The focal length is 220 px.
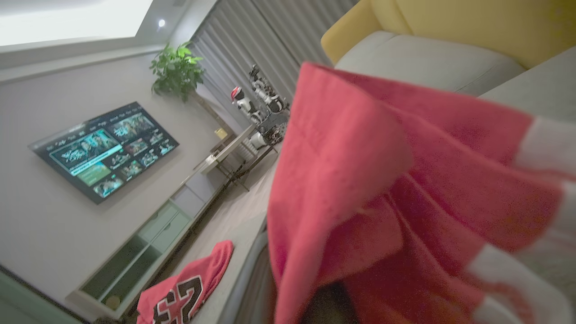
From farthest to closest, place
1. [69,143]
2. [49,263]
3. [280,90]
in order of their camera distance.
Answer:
[280,90], [69,143], [49,263]

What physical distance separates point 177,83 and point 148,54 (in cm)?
76.2

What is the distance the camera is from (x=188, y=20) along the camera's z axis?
3364mm

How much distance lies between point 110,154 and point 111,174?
0.784ft

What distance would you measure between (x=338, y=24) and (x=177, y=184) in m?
2.54

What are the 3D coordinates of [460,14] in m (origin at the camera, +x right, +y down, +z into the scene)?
(0.439, -0.427, 0.545)

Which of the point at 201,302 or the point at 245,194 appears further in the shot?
the point at 245,194

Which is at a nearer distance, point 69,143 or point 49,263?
point 49,263

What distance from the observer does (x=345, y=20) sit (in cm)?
227.3

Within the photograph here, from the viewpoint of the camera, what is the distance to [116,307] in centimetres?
159.9

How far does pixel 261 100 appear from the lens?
292.7 centimetres

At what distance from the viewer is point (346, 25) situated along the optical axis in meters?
2.28

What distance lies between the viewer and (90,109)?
2.28m

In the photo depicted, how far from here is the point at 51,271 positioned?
154.0 cm

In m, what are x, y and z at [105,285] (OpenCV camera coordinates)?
(-1.397, 0.801, 1.634)

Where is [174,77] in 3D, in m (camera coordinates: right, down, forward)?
(-1.609, -1.441, 3.067)

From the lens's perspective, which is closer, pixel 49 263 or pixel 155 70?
pixel 49 263

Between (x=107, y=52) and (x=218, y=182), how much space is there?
2.22m

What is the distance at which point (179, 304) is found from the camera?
1.193 feet

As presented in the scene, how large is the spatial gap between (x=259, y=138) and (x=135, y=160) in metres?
1.79

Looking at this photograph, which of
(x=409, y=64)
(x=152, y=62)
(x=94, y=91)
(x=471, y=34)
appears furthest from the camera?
(x=152, y=62)

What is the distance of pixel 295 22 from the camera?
3110 millimetres

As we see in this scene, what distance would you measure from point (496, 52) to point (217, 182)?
2.65m
